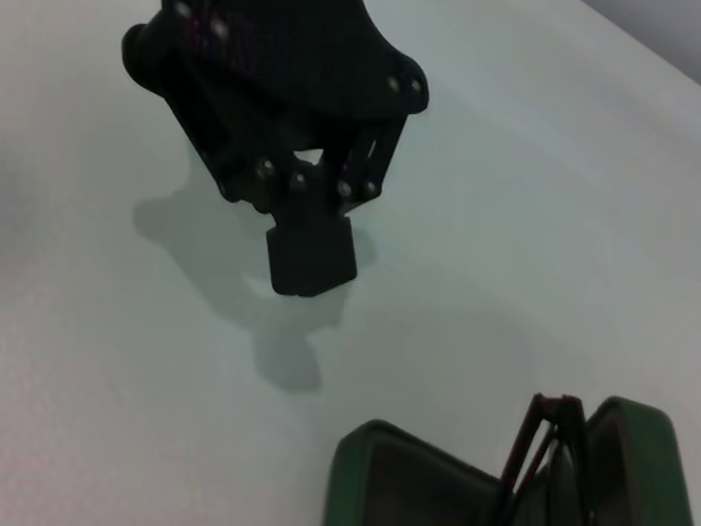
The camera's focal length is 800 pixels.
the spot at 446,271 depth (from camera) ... 39 centimetres
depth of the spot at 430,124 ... 46 centimetres
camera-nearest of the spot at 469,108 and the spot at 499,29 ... the spot at 469,108
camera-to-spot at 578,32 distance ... 64 centimetres
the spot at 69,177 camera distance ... 33 centimetres
